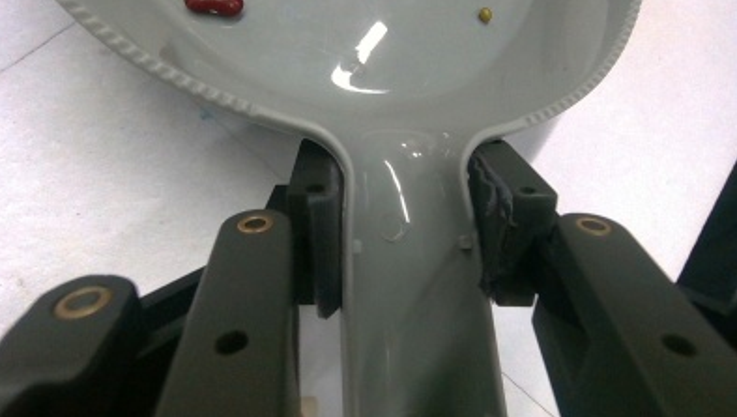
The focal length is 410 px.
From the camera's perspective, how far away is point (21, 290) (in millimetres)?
98

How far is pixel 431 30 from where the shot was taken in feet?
0.394

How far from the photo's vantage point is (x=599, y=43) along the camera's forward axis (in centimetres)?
10.4

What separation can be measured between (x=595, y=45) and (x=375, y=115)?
6.1 centimetres

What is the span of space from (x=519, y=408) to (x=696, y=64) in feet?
0.534

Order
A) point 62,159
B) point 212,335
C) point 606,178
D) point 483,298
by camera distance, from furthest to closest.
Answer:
point 606,178, point 62,159, point 483,298, point 212,335

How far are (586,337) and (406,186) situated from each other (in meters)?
0.045

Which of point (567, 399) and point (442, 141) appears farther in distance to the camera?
point (442, 141)

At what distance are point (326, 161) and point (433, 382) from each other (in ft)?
0.157

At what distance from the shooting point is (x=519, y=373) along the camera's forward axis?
125 millimetres

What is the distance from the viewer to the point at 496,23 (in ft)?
0.414

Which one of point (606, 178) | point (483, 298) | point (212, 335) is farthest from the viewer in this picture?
point (606, 178)

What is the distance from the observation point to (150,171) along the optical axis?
0.361ft

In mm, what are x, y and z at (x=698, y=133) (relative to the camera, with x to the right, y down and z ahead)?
(136, -31, 163)

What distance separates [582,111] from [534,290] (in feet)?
0.323

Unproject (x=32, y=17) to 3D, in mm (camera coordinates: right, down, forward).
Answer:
(-90, -51, 109)

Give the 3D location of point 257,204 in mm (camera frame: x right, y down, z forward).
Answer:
(-32, -1, 116)

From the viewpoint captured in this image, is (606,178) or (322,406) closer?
(322,406)

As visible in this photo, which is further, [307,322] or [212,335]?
[307,322]

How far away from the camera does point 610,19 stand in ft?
0.349

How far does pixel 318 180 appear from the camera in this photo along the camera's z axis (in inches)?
3.09

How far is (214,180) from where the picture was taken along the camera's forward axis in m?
0.114

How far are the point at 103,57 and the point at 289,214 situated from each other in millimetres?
82
